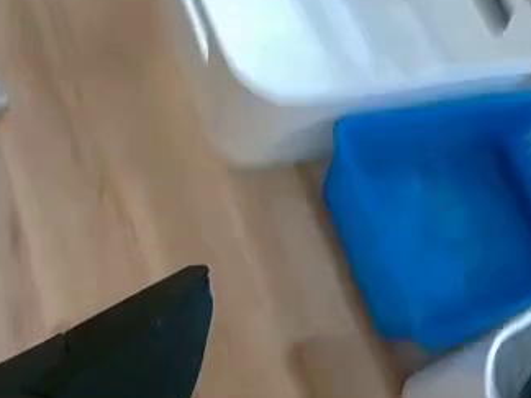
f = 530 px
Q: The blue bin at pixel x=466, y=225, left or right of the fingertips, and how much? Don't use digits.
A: sixty-four millimetres to the right
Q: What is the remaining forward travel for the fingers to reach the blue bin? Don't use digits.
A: two hundred two millimetres
